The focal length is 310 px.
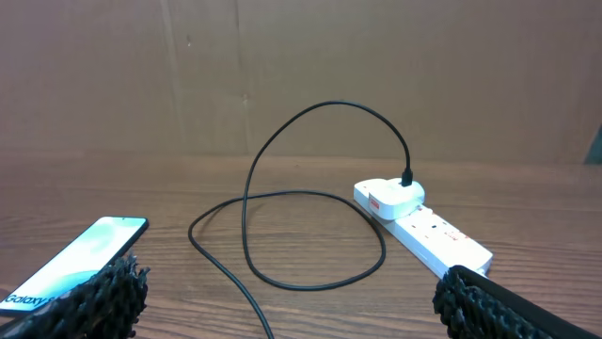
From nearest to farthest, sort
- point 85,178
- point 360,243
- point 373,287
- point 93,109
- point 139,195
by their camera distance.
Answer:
point 373,287 → point 360,243 → point 139,195 → point 85,178 → point 93,109

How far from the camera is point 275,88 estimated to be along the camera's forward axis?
23.13 inches

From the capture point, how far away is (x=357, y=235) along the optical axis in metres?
0.40

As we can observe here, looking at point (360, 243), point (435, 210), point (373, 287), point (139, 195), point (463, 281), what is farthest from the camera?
point (139, 195)

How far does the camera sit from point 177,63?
58.9 centimetres

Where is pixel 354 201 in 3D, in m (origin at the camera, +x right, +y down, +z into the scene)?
(0.087, 0.051, 0.477)

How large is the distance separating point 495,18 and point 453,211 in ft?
1.08

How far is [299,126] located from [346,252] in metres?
0.31

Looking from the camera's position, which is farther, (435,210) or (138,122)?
(138,122)

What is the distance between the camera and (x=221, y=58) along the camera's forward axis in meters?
0.58

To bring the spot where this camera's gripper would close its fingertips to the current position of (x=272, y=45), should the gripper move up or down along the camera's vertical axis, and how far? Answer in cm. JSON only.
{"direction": "up", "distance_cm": 25.9}

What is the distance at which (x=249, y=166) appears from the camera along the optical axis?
59.6 centimetres

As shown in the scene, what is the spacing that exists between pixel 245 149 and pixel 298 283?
1.233 feet

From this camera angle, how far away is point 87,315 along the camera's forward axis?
0.07 metres

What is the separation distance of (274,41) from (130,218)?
379mm

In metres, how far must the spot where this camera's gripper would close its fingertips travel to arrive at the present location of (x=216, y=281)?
0.27

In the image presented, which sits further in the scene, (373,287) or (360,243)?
(360,243)

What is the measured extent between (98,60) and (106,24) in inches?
2.91

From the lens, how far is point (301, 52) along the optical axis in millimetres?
555

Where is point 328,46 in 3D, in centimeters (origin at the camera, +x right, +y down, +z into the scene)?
(5.5, -21.8, 54.6)

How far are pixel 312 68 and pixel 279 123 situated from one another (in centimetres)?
12.6

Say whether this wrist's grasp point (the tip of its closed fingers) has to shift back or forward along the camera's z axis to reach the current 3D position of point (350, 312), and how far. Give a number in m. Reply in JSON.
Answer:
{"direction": "forward", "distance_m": 0.200}

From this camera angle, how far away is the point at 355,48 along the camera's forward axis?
54.3 centimetres

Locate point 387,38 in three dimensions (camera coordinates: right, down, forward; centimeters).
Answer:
(15.5, -22.7, 52.9)

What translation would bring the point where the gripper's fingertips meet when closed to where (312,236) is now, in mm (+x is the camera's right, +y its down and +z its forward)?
(19, 55, 305)

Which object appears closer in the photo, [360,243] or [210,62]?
[360,243]

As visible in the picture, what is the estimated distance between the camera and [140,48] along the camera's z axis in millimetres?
586
